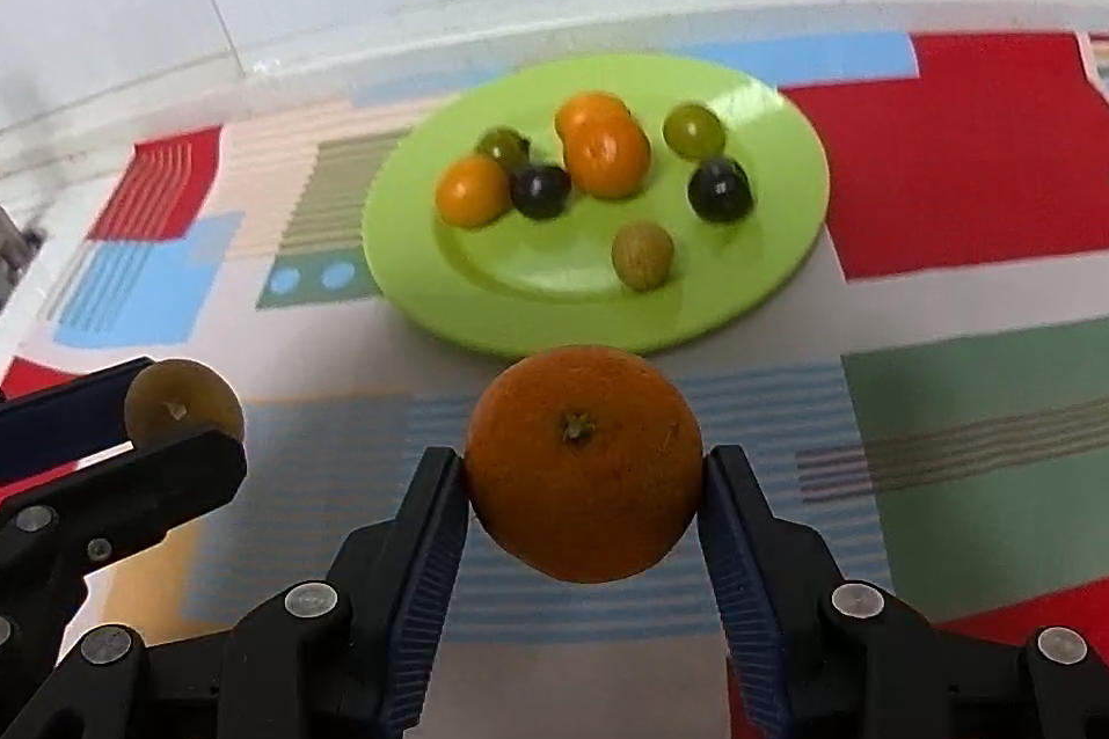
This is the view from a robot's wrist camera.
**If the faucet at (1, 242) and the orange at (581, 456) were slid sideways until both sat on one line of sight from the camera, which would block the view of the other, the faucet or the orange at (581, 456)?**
The orange

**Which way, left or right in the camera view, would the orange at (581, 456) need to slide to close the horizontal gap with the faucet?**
Left

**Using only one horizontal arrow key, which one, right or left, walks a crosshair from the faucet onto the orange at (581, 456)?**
Right

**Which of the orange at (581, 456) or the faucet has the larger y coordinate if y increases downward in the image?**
The orange

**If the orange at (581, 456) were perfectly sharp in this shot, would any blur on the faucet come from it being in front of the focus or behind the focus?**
Behind the focus

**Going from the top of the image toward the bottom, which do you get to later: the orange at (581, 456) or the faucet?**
The orange

